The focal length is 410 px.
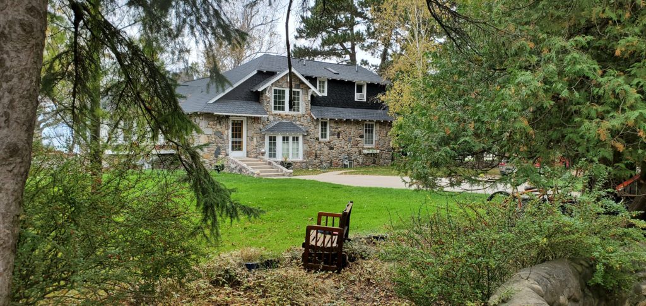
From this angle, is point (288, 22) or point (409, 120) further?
point (409, 120)

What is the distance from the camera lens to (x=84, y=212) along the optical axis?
285 centimetres

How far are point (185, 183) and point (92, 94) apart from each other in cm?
133

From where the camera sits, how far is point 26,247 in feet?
7.93

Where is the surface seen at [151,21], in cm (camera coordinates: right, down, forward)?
(-170, -130, 412)

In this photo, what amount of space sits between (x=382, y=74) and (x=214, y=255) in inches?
794

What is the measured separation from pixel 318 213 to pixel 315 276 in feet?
3.83

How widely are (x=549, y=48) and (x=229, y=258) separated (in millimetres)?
4684

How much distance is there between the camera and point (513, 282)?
297 centimetres

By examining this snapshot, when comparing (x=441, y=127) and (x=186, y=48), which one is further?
(x=441, y=127)

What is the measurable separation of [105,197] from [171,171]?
1.04m

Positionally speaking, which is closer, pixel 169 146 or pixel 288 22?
pixel 288 22

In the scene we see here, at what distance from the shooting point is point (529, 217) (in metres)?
3.43

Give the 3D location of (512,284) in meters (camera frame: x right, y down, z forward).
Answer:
(1.34, 0.93, 2.93)

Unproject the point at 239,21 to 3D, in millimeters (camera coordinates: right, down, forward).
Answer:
(-890, -1403, 4410)

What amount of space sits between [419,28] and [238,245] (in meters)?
14.7

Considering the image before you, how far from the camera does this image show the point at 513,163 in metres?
5.66

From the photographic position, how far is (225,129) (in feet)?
62.5

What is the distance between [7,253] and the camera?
2.01 meters

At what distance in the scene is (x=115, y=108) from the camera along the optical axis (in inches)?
177

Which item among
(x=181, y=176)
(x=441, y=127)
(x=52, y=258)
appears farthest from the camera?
(x=441, y=127)

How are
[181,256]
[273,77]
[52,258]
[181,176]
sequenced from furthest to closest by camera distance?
[273,77] → [181,176] → [181,256] → [52,258]

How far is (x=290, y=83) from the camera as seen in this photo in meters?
4.02
